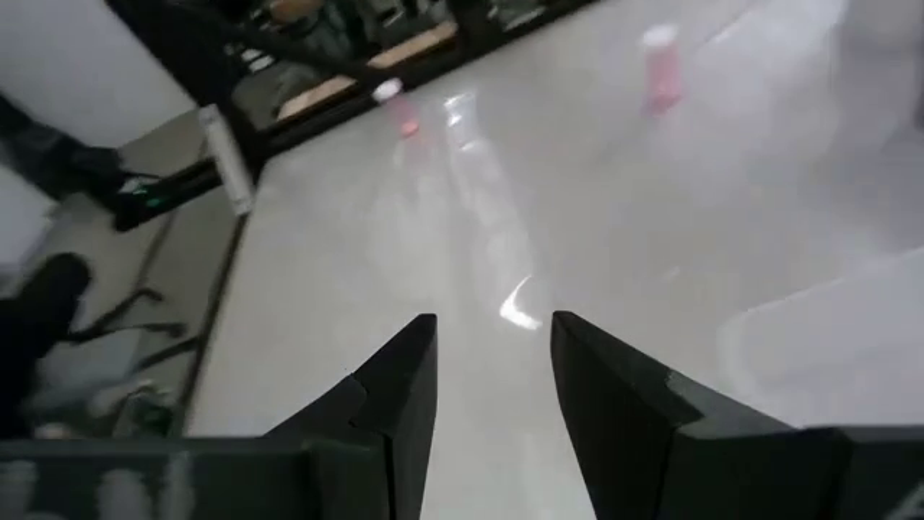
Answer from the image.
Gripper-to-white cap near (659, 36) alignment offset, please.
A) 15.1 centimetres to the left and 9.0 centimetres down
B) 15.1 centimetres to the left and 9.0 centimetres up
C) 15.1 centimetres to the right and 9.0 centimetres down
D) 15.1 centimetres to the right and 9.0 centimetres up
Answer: D
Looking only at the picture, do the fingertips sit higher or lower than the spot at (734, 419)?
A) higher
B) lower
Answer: A
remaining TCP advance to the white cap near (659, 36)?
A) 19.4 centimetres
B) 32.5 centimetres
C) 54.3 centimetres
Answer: B
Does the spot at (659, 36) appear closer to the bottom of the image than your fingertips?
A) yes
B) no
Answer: B
